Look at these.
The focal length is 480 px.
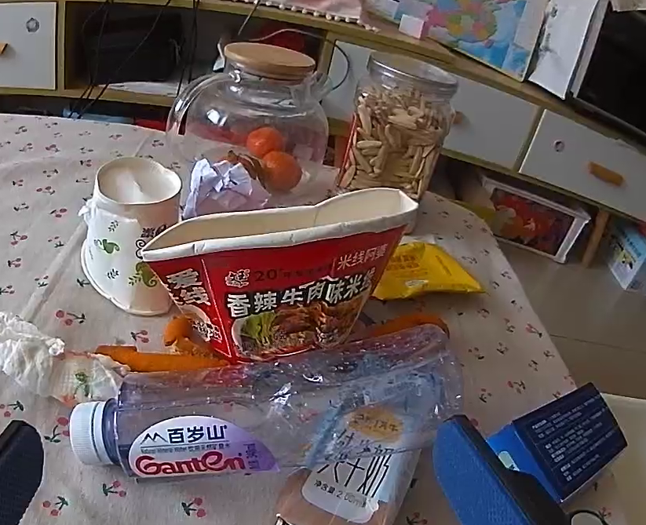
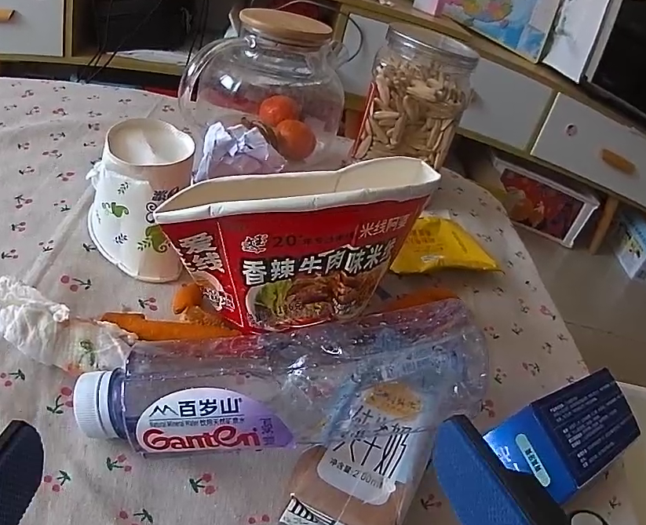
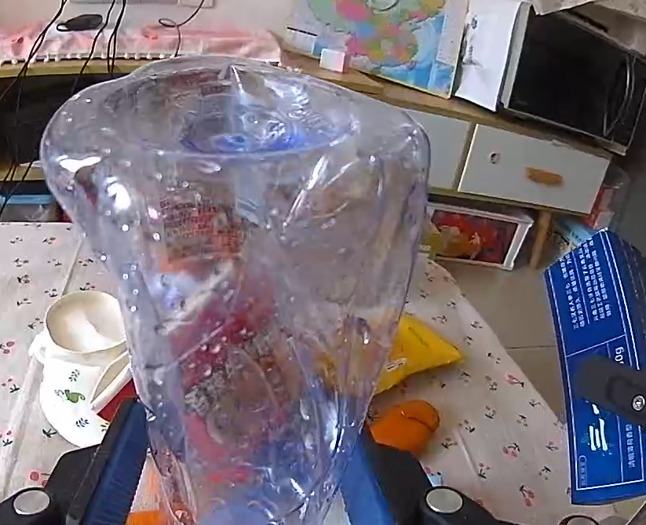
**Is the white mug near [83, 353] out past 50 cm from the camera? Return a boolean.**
false

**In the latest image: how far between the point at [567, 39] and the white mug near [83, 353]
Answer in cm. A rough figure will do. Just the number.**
109

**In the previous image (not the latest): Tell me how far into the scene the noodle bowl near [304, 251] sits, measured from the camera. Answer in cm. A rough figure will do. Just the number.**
22

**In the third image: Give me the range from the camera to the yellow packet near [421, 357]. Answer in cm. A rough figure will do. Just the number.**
37

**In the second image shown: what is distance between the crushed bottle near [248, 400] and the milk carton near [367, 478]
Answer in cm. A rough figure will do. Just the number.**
6

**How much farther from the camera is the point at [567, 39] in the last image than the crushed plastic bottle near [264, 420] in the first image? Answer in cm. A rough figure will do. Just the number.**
71

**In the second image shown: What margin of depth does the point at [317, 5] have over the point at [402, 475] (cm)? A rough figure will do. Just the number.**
66

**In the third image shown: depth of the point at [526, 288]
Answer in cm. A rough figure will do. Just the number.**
121

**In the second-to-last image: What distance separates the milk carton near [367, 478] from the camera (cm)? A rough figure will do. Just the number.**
19

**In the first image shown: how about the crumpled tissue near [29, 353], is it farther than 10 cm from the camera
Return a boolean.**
true

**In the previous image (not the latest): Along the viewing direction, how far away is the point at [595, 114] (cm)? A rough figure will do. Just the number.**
95

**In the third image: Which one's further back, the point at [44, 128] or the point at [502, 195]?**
point at [502, 195]

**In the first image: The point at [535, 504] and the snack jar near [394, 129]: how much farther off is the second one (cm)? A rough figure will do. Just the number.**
33

